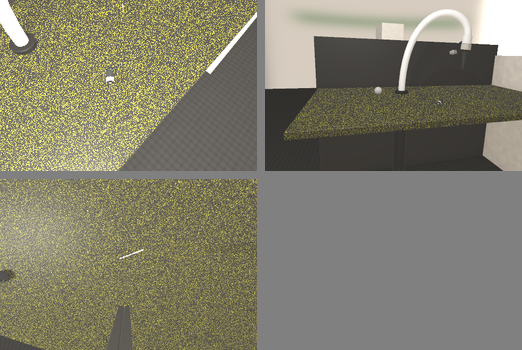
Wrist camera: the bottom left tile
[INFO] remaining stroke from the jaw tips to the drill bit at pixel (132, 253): 182 mm
